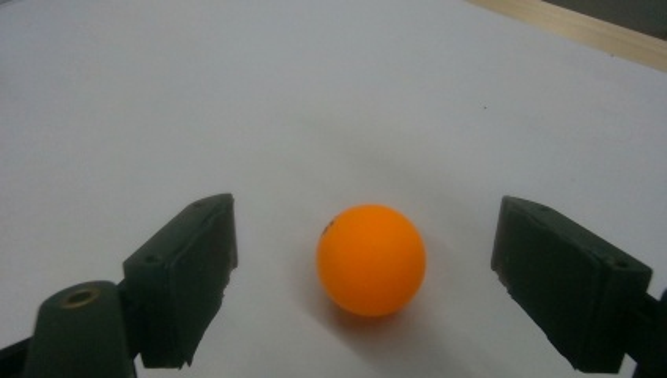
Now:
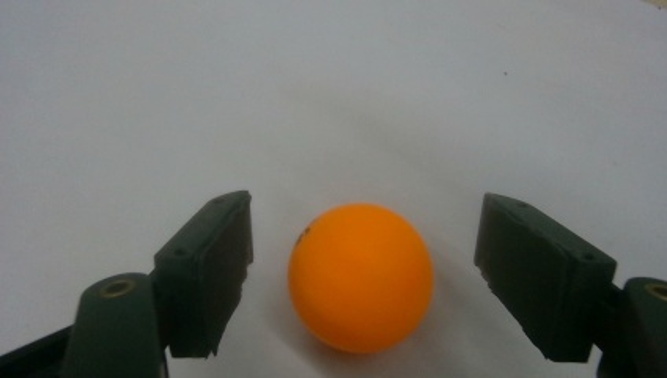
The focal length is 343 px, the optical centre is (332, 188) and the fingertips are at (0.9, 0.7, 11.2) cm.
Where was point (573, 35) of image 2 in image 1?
[542, 77]
